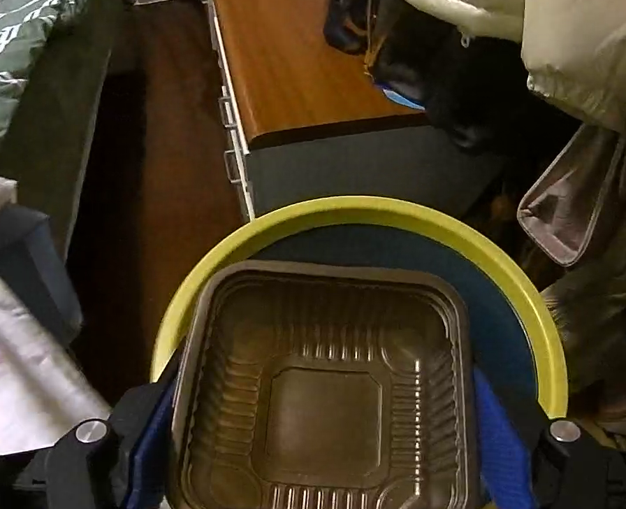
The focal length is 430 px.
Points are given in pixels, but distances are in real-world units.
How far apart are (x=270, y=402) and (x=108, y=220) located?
132.3 cm

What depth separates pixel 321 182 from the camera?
2.044 ft

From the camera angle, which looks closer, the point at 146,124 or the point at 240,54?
the point at 240,54

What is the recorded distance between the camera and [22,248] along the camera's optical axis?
0.388 metres

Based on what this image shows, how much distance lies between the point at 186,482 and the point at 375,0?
25.19 inches

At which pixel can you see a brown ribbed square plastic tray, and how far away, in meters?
[326, 400], 0.110 meters

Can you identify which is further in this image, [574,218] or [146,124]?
[146,124]

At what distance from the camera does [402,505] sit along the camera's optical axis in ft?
0.295

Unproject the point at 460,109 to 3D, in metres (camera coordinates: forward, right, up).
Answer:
(0.382, 0.142, 0.139)

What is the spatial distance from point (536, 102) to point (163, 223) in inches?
44.84

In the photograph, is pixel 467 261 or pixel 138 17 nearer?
pixel 467 261

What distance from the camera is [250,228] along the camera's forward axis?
0.921 feet

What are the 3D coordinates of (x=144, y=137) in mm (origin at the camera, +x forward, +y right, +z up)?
(1517, -645, 443)

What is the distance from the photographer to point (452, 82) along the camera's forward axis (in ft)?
1.213

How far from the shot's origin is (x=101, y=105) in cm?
166.0

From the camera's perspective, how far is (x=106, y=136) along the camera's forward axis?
152.3cm

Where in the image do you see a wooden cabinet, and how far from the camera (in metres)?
(290, 58), 0.673 metres

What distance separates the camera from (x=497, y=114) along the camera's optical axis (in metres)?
0.371

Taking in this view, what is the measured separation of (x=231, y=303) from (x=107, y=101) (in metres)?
1.923
